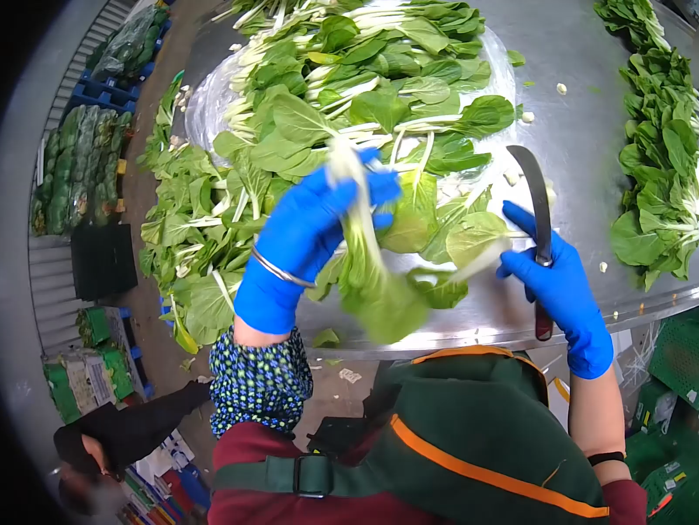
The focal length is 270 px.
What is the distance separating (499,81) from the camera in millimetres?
330

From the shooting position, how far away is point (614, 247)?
1.023 feet

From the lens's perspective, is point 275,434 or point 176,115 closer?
point 275,434

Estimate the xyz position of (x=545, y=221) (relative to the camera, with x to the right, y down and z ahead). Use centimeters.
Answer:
(16.3, -3.4, 17.9)

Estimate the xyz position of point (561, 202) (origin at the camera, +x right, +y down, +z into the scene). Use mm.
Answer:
(361, -105, 348)

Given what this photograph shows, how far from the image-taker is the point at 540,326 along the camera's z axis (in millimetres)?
250

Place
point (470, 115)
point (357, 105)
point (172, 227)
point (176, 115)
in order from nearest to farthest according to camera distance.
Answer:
point (470, 115) → point (357, 105) → point (172, 227) → point (176, 115)

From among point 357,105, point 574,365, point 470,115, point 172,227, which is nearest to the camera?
point 574,365

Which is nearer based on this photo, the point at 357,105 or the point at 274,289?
the point at 274,289

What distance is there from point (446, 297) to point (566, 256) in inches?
8.66

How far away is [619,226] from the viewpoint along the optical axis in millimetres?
301

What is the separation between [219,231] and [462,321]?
50.1cm

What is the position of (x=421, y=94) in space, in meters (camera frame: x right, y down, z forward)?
(0.117, -0.298, 0.395)

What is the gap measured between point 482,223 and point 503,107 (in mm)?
202

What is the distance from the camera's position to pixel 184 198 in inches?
20.31

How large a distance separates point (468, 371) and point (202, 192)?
0.580m

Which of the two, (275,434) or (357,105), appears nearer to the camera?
(275,434)

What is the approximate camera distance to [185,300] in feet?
1.995

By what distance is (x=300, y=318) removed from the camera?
0.513 m

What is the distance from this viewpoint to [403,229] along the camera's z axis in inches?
16.11

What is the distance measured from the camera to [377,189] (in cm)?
20.7

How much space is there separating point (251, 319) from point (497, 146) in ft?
1.387

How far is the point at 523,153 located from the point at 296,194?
182 millimetres
